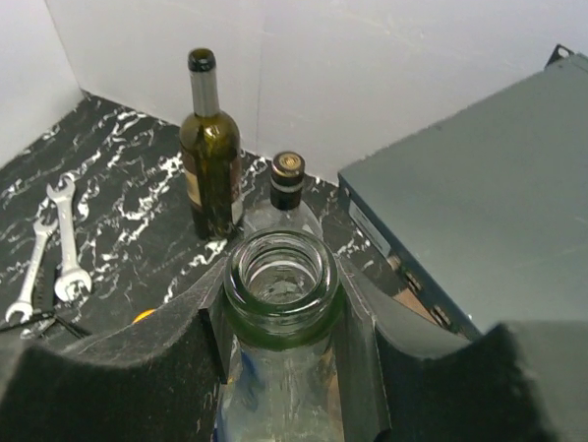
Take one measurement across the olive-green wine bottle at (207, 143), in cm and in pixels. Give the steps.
Physical size: about 7.0 cm
Edges: (180, 145), (239, 141)
Apparent size = sqrt((239 - 180)^2 + (145 - 141)^2) = 59 px
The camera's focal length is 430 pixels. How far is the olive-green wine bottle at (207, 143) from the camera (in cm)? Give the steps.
Depth = focal length * physical size / apparent size = 430 * 7.0 / 59 = 51.0 cm
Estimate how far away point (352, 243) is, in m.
0.656
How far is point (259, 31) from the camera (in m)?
0.591
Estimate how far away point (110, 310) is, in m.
0.565
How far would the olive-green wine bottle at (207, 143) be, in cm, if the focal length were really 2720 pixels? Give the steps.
Depth = focal length * physical size / apparent size = 2720 * 7.0 / 59 = 322.7 cm
